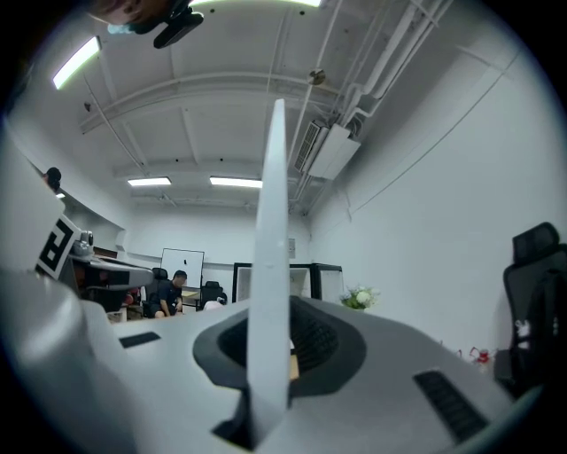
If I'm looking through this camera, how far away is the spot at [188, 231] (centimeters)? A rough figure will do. I'd say 311 cm.
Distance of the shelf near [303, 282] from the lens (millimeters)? Its depth is about 742 mm.
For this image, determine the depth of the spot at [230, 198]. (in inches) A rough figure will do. Estimated at 130 in.
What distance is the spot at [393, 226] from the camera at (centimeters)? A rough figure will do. Looks like 135 cm.
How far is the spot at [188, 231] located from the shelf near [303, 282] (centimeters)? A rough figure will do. Close to 358 cm.
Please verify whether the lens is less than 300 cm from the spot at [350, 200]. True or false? True.
